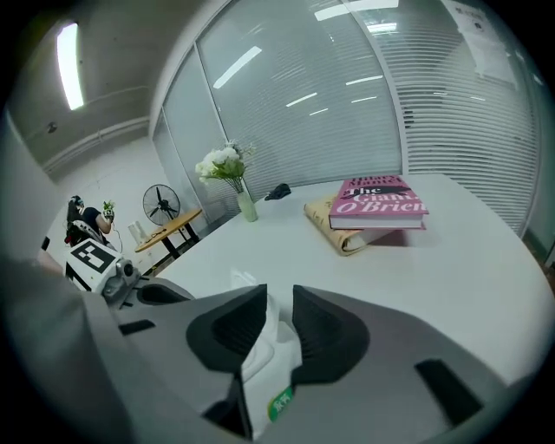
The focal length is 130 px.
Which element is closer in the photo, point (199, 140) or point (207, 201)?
point (199, 140)

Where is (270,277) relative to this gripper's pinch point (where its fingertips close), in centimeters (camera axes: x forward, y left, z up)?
(13.7, 1.2, -5.4)

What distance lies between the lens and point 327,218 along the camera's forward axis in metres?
0.275

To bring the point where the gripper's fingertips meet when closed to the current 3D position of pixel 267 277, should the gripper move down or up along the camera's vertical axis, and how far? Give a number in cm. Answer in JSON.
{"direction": "down", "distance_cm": 5.6}

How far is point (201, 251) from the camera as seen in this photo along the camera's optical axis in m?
0.445

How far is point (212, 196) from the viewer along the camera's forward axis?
4.971 ft

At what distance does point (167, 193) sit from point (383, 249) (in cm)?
296.6

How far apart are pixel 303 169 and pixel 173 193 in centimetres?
247.4

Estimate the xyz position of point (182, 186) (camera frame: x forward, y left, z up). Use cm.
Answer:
(189.7, 166.7, 61.7)

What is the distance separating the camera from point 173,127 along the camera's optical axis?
123.6cm

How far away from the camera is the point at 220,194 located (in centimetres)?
139.0

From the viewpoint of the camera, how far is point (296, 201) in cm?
57.9

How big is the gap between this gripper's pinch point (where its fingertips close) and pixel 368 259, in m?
0.187

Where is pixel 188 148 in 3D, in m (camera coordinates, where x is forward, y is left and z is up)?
(1.276, 1.109, 0.891)

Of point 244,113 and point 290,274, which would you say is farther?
point 244,113

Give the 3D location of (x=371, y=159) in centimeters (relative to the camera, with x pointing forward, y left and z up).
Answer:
(53.9, -45.7, 31.0)

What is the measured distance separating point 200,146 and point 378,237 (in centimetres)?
161.1

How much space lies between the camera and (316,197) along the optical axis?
0.543 m

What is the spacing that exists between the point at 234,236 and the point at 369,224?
0.420 metres

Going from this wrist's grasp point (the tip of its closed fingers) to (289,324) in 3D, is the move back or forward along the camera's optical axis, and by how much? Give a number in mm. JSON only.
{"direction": "forward", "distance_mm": 44}

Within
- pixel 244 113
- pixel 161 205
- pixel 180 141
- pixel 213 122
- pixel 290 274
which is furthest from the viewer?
pixel 161 205

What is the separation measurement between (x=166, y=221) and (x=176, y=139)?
61.91 inches

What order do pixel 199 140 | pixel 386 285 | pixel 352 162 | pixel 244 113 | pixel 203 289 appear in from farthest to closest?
pixel 199 140, pixel 244 113, pixel 352 162, pixel 203 289, pixel 386 285

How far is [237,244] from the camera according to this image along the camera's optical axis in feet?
1.313

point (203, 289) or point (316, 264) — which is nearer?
point (316, 264)

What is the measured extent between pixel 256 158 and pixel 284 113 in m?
0.371

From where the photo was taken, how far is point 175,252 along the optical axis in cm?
130.0
